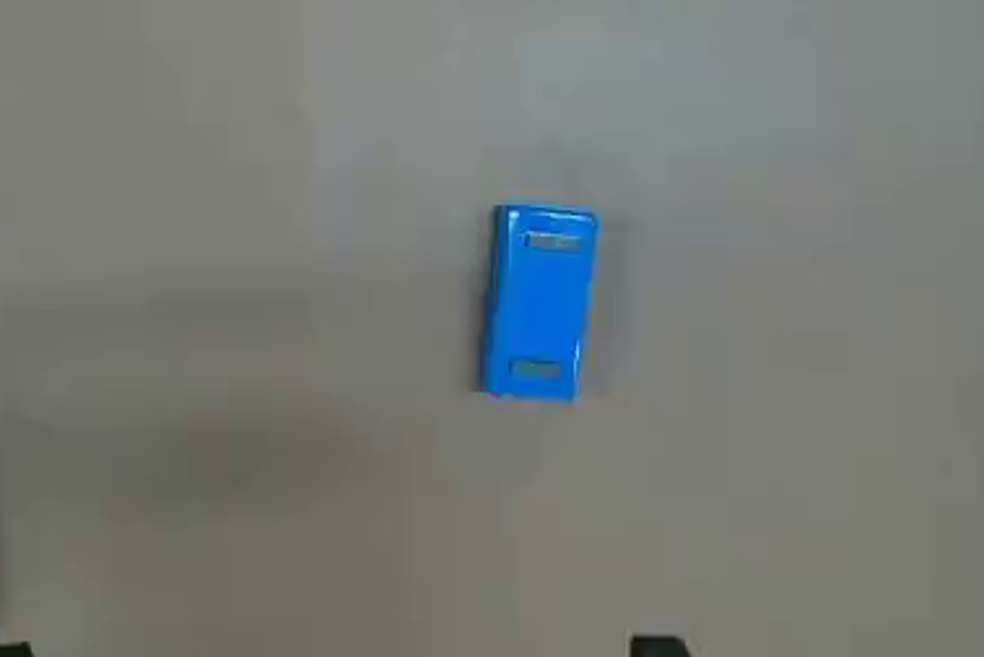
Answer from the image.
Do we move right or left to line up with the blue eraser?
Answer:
right
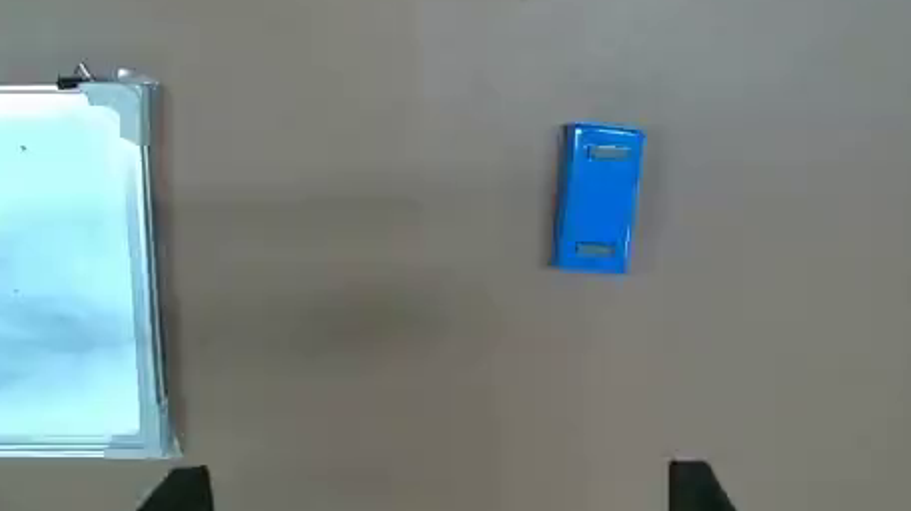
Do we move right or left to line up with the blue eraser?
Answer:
right
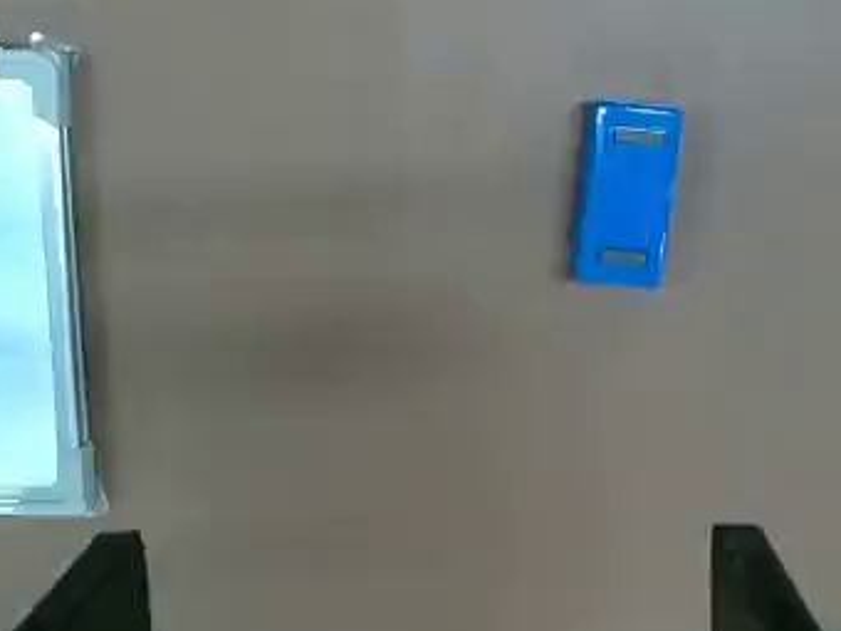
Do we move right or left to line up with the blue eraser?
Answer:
right
